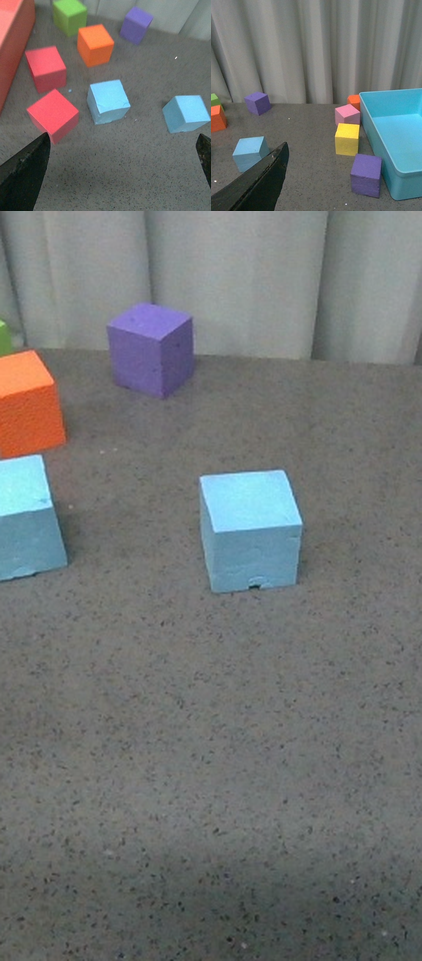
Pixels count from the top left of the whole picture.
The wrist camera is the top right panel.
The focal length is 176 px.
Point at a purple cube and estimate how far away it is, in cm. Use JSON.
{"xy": [366, 174], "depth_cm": 34.4}
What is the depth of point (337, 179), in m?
0.405
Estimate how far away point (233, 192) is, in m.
0.063
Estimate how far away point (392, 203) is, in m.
0.356
